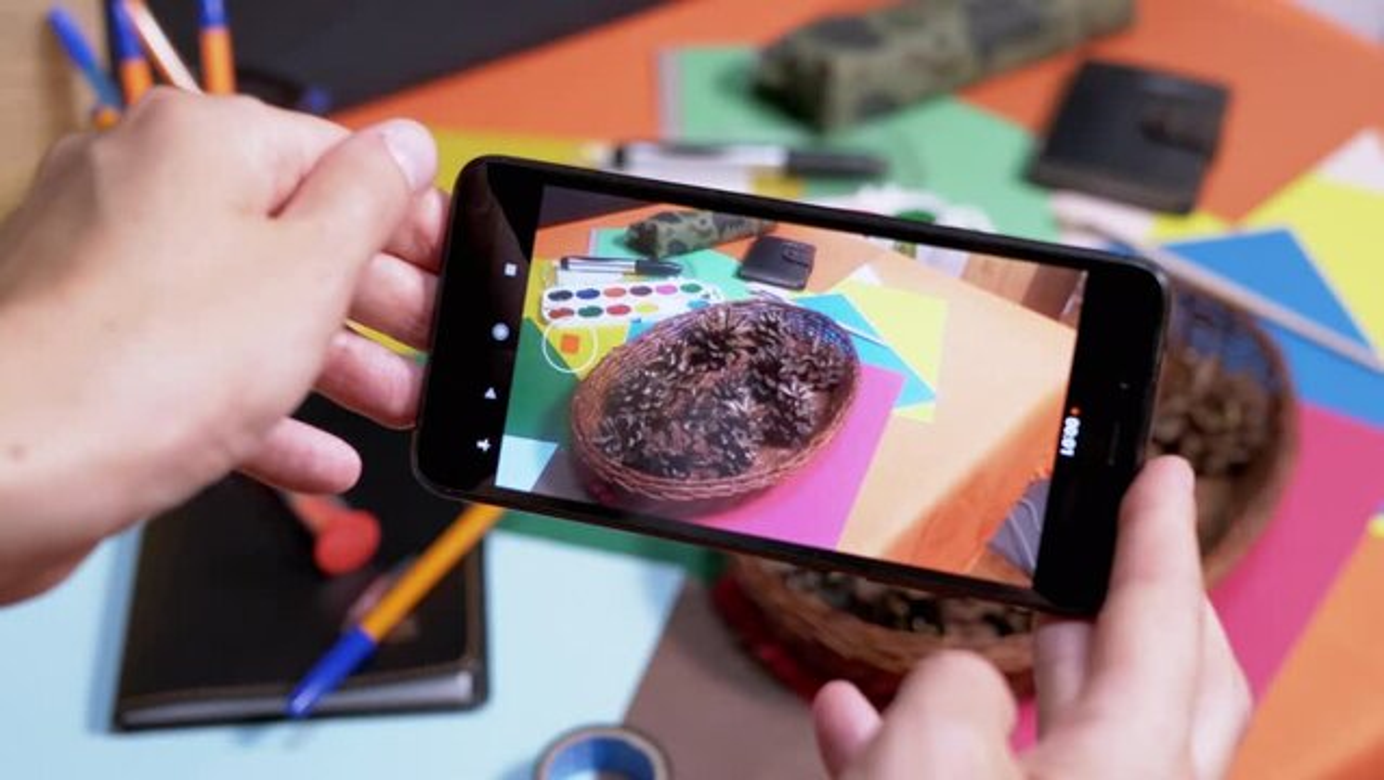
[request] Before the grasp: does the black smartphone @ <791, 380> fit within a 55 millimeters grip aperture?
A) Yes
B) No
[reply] B) No
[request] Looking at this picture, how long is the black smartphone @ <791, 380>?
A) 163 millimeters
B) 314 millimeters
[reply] A) 163 millimeters
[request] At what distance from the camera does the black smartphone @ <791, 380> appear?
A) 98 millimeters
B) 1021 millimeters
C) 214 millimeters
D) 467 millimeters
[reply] D) 467 millimeters
